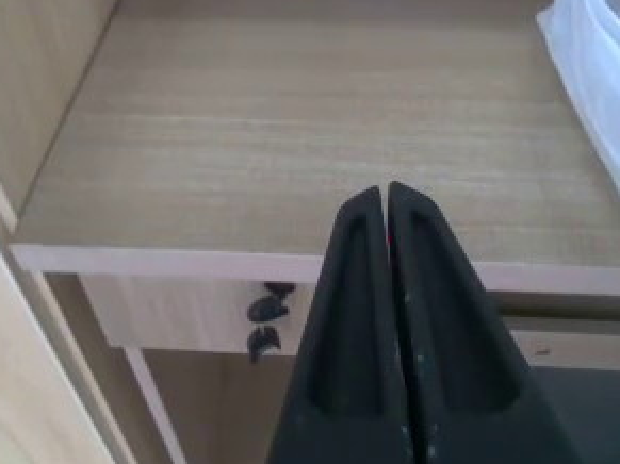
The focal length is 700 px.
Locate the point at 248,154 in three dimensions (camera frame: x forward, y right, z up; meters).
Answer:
(0.510, -0.043, 0.056)

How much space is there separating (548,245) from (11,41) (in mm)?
374

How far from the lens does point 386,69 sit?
0.57m

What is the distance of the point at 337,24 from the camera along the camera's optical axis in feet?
2.00

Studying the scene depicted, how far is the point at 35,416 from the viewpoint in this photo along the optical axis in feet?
2.06

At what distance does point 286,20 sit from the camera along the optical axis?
616 mm

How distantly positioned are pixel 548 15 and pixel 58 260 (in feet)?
1.43

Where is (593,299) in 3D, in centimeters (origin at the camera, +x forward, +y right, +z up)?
(53.7, 21.9, -5.2)

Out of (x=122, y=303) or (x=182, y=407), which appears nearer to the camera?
(x=122, y=303)

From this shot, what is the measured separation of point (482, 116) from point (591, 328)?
0.596 feet

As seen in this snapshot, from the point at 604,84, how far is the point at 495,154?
0.10m

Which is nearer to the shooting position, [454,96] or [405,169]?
[405,169]

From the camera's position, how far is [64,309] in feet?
1.75

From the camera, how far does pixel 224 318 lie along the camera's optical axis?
518mm

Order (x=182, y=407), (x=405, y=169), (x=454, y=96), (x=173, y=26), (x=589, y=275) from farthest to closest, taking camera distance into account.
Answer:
(x=182, y=407) → (x=173, y=26) → (x=454, y=96) → (x=405, y=169) → (x=589, y=275)

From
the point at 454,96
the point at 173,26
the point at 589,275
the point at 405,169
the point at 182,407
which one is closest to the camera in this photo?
the point at 589,275

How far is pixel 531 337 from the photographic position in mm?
529

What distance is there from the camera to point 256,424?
36.72 inches

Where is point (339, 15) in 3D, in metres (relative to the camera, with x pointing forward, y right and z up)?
(0.620, 0.028, 0.190)

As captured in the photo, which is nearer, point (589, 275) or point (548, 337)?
point (589, 275)

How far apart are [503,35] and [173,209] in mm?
326

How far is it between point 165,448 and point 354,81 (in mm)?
459

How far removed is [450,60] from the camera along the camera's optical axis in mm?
580
